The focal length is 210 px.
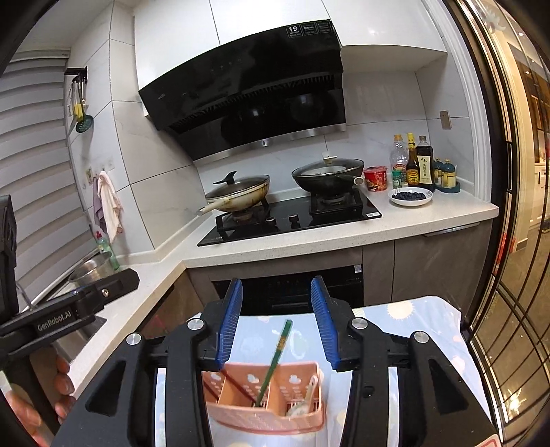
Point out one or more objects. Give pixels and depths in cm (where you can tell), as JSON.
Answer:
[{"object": "blue patterned cloth", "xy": [413, 316], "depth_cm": 36.0}, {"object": "pink utensil holder", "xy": [268, 420]}, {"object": "green chopstick", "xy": [278, 347], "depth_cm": 21.1}, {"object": "pale spoon", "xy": [309, 389], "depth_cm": 22.4}]

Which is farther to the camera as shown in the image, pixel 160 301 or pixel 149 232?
pixel 149 232

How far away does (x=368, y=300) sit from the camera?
0.75 meters

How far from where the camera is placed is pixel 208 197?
929 mm

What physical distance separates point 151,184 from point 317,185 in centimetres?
73.2

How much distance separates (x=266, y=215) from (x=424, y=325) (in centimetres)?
80.5

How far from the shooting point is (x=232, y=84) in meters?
0.70

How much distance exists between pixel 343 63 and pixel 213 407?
3.943ft

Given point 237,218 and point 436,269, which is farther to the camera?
point 237,218

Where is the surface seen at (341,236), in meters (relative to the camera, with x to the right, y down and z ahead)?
(0.207, 0.018, 0.655)

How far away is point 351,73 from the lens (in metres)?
0.88

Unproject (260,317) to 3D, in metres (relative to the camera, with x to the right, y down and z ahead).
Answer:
(-0.037, 0.202, 0.468)

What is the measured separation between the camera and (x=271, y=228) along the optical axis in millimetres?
856

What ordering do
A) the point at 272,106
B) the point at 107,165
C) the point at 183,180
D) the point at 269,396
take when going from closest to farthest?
the point at 269,396, the point at 107,165, the point at 272,106, the point at 183,180

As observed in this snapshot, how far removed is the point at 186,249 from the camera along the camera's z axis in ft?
2.89

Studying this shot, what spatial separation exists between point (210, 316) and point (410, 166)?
1.10m

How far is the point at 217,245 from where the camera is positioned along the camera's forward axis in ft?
2.74

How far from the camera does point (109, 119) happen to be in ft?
1.96
